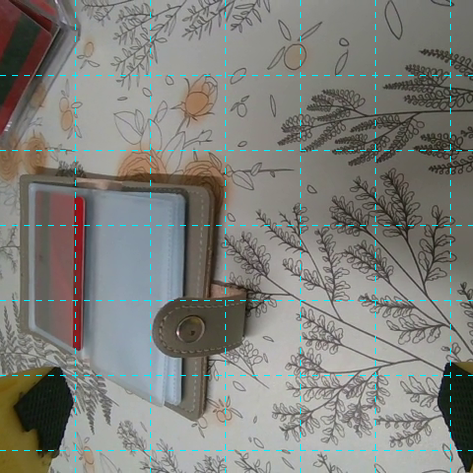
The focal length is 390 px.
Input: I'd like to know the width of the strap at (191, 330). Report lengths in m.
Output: Around 0.022m
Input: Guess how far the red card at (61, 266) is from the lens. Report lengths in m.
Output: Around 0.217m
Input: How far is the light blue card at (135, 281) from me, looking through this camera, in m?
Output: Around 0.179m
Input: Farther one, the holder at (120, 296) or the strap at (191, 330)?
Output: The holder
